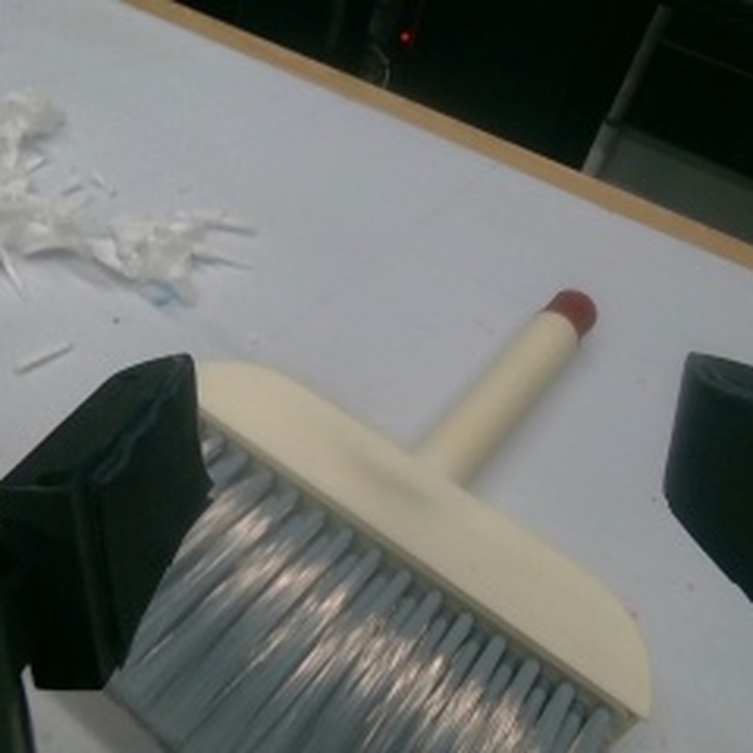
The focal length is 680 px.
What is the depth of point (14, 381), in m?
0.22
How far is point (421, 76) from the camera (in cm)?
190.5
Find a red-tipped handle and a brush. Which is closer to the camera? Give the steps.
Red-tipped handle: pixel (519, 368), depth ≈ 27.0 cm
Brush: pixel (409, 534), depth ≈ 18.5 cm
Compare the depths: 18.5 < 27.0
Answer: brush
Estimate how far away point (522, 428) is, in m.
0.26
